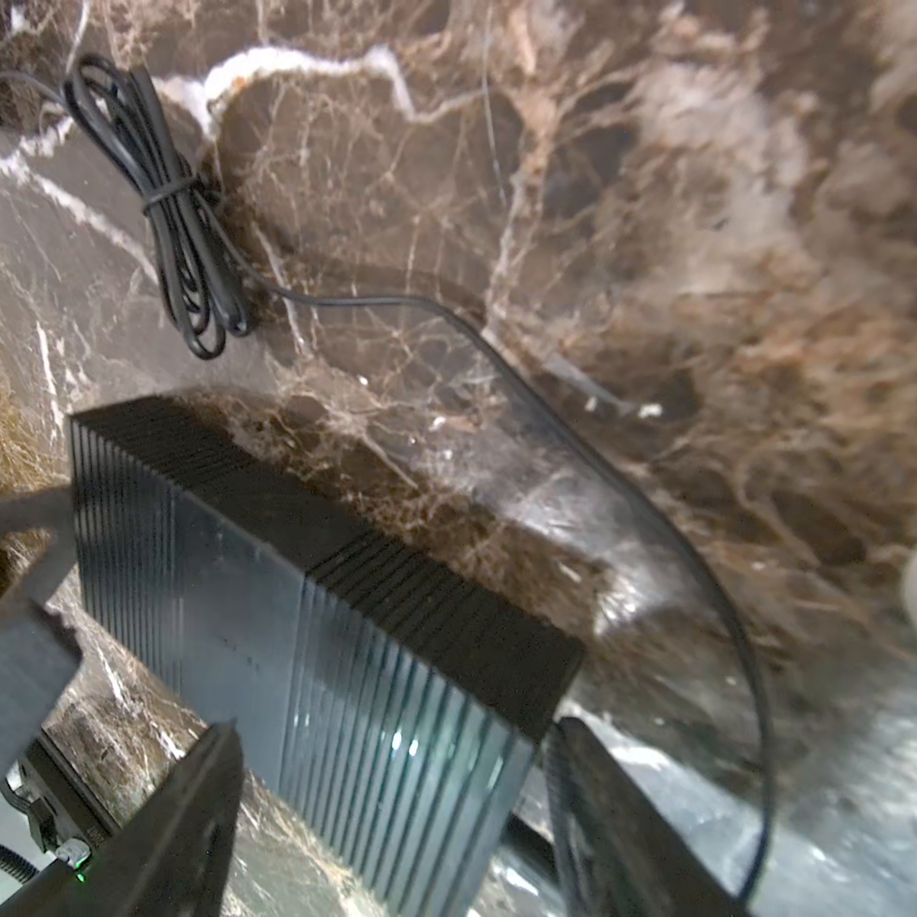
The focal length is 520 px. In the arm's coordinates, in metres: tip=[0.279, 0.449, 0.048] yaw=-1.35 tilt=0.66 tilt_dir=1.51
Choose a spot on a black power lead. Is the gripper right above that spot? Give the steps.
Black power lead: at (113, 103)
Going straight down, the gripper lands at: (398, 738)
Gap right in the picture ≈ -0.087 m
Gap up in the picture ≈ 0.114 m
Picture right, in the arm's axes = (cos(yaw), sin(yaw)) = (cos(-1.35), sin(-1.35)) = (0.219, -0.976)
Picture up, in the arm's axes = (-sin(yaw), cos(yaw)) = (0.976, 0.219)
Move = gap right * picture right + gap up * picture up = -0.087 * (0.219, -0.976) + 0.114 * (0.976, 0.219) = (0.092, 0.110) m
Target = tip + move = (0.279, 0.449) + (0.092, 0.110) = (0.371, 0.559) m
Length of the move = sqrt(0.092^2 + 0.110^2) = 0.143 m
Lined up (within 0.02 m)? 0.143 >= 0.02, so no
